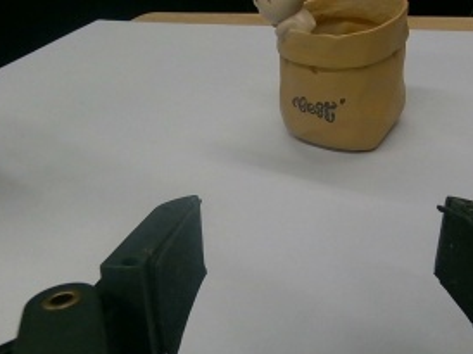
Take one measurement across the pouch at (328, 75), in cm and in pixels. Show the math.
Physical span ≈ 7.5 cm
Edge pixels: (280, 75), (403, 75)
Apparent span = 403 - 280 = 123 px
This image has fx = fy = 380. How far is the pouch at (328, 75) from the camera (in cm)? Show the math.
Distance from the camera = focal length · physical span / apparent span = 380 · 7.5 / 123 = 23.2 cm
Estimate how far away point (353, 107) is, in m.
0.223
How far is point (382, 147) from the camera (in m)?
0.247
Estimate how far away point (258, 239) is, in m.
0.207
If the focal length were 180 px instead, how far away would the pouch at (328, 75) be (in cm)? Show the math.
Distance from the camera = focal length · physical span / apparent span = 180 · 7.5 / 123 = 11.0 cm
